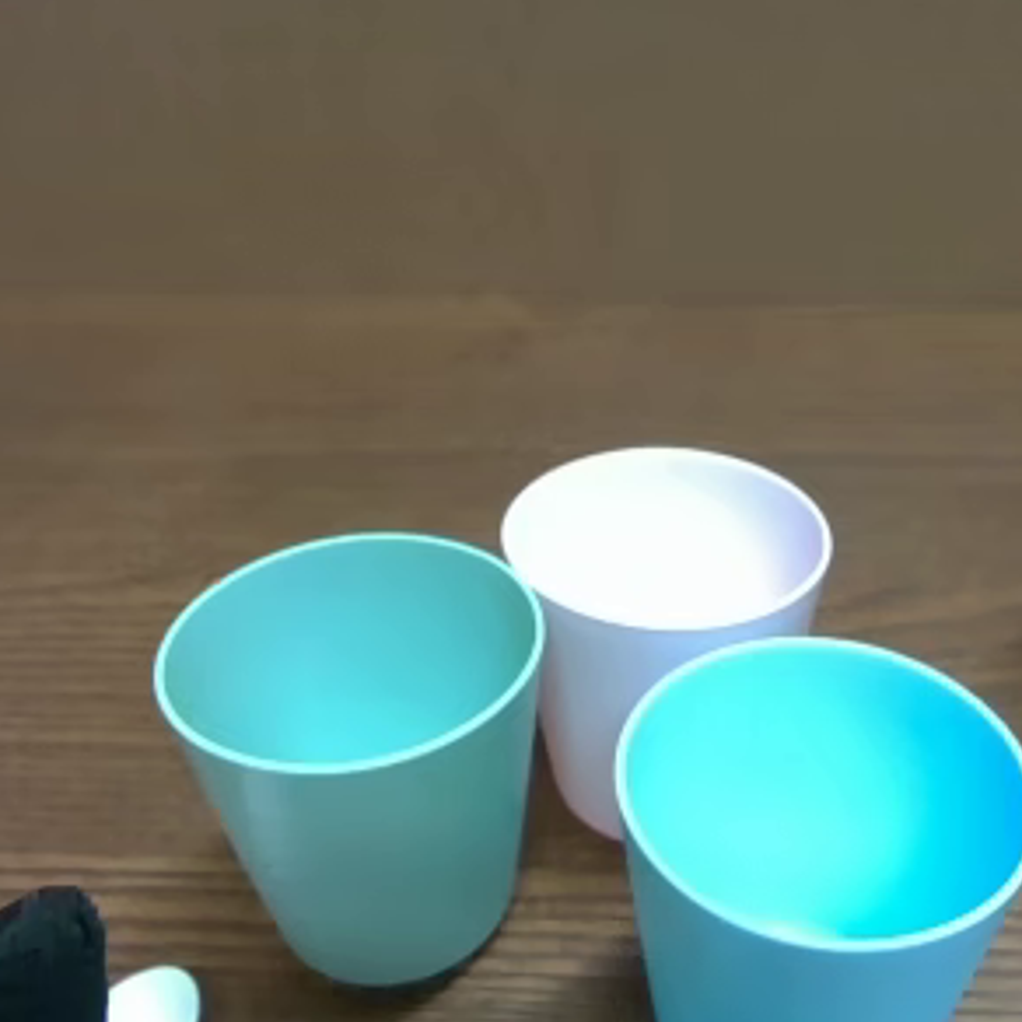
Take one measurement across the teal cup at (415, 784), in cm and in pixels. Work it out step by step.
True span ≈ 9.9 cm
Opposite edges: (293, 550), (492, 931)
Apparent span = √((492 − 293)² + (931 − 550)²) = 430 px
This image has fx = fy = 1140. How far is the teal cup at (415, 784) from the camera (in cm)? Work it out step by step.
Distance from the camera = focal length × true span / apparent span = 1140 × 9.9 / 430 = 26.2 cm
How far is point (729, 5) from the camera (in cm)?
51.1
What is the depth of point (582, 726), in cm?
27.3
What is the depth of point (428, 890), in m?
0.238
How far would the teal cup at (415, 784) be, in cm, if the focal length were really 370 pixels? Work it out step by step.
Distance from the camera = focal length × true span / apparent span = 370 × 9.9 / 430 = 8.5 cm
